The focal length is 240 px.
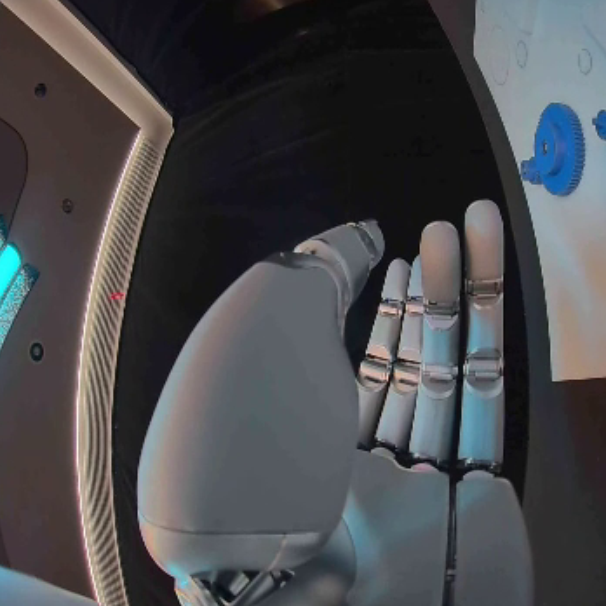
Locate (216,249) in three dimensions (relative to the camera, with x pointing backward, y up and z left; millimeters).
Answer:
(-924, 173, 352)

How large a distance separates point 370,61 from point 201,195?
3.005ft

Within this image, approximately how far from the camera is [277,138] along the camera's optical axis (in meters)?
0.902

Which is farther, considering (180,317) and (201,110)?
(201,110)

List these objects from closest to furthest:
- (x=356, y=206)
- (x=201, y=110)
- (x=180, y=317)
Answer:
(x=356, y=206) < (x=180, y=317) < (x=201, y=110)

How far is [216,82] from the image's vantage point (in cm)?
128.0

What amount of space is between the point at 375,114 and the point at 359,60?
1.057 ft

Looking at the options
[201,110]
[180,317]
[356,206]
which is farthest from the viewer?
[201,110]

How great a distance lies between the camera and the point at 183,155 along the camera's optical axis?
1.254 metres

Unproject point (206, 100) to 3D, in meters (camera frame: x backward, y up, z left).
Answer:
(-1.301, 1.081, 0.664)

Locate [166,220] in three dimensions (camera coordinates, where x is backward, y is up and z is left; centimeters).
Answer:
(-117.7, 36.9, 76.7)

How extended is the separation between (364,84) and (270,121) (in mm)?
428

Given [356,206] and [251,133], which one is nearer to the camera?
[356,206]

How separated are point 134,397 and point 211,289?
70.6cm

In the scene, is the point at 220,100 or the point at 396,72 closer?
the point at 396,72

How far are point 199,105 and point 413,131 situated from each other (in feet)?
4.668

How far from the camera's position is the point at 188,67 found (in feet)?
3.895

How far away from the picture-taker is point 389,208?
2.112ft

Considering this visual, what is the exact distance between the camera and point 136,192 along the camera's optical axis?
132.1cm

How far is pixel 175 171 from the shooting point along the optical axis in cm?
126.1

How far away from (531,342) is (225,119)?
1.439 meters

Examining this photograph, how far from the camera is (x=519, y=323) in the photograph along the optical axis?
0.397 m

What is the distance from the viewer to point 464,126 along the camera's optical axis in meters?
0.579
